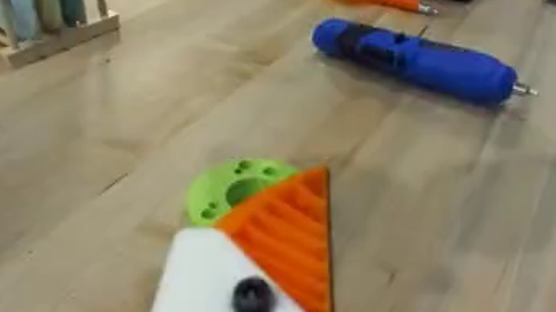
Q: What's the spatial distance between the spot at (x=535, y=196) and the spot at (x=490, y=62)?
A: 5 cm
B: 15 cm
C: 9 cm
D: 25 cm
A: B: 15 cm
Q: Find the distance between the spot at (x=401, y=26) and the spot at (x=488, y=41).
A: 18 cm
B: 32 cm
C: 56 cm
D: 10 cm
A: D: 10 cm
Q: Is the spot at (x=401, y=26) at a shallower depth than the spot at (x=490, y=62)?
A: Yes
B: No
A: B: No
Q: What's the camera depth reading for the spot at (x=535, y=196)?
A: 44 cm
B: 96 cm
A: A: 44 cm
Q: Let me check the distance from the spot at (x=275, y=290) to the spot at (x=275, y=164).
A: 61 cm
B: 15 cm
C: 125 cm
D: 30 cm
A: D: 30 cm
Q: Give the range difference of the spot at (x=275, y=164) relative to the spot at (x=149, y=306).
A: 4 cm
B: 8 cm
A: B: 8 cm
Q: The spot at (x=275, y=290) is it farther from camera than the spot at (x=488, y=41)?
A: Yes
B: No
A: B: No
